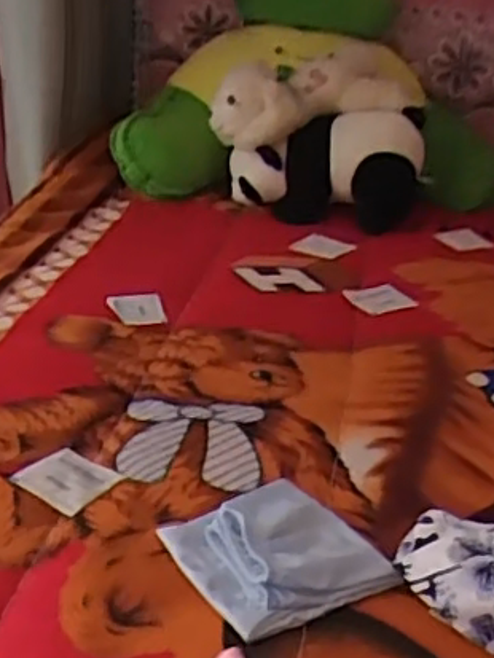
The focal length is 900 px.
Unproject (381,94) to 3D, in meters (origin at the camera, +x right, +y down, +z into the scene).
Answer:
(0.218, -0.374, 1.496)

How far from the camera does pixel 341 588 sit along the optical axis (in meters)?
0.689

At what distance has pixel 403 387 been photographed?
1.005m

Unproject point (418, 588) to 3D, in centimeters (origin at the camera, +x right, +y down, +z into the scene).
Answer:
(13.3, 20.2, 67.7)

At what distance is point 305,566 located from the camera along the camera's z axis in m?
0.688

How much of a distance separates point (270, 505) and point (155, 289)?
18.29 inches

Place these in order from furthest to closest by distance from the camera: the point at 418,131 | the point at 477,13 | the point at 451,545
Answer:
the point at 477,13 > the point at 418,131 > the point at 451,545

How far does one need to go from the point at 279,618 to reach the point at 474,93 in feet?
4.212

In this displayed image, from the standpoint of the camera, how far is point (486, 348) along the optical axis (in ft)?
3.605

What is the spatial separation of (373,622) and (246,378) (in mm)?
387

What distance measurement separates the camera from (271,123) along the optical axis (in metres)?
1.419

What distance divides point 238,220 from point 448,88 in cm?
53.7

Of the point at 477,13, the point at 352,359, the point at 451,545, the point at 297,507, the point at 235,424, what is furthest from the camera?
the point at 477,13

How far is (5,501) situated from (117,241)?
0.598 metres

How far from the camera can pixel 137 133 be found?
1457 mm

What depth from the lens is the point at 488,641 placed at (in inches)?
25.37

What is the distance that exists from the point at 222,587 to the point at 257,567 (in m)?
0.032

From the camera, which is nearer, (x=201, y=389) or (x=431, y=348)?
(x=201, y=389)

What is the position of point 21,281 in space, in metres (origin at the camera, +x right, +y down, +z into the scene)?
(-0.293, -0.060, 1.187)

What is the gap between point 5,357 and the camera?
1004 millimetres

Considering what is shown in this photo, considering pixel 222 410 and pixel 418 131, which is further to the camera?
pixel 418 131

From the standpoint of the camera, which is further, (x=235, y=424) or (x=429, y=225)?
(x=429, y=225)

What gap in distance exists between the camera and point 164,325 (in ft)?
3.675
